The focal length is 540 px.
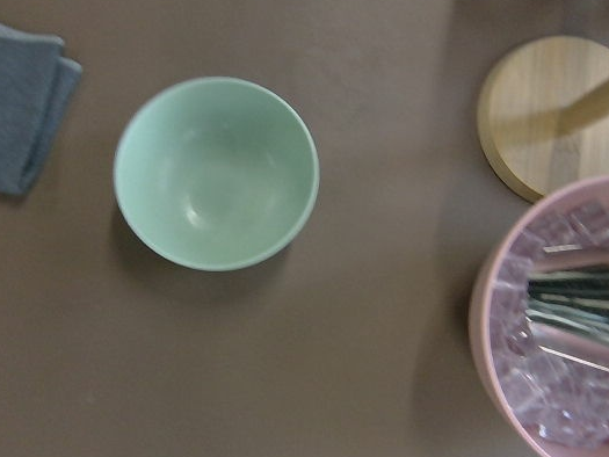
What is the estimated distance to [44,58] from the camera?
1.388 feet

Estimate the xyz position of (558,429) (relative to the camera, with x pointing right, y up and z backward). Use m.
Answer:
(0.172, -0.137, -0.360)

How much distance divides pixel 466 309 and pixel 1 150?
1.228ft

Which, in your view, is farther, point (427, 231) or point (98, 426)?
point (427, 231)

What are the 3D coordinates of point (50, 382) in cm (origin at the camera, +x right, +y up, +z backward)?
(-18.4, -11.1, -38.6)

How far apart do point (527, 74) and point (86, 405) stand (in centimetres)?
43.5

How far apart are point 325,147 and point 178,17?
162 millimetres

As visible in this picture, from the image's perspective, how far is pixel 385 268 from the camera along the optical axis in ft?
1.377

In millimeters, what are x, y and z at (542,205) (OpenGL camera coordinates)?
(161, 15, -363)

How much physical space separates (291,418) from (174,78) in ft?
0.919

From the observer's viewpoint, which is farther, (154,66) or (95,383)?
(154,66)

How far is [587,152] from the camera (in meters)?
0.438

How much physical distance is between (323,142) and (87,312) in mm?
223

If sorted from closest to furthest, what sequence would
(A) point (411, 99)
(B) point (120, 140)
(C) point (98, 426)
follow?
(C) point (98, 426), (B) point (120, 140), (A) point (411, 99)

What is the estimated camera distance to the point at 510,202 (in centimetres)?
43.7

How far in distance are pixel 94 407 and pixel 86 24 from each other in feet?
0.982

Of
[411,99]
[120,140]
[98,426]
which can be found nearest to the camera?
[98,426]

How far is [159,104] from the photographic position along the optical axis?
0.388 metres

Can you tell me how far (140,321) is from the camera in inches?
15.67

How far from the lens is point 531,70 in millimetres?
454

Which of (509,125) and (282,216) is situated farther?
(509,125)

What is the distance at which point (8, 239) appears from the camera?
1.312 ft

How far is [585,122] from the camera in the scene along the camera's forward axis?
16.95 inches
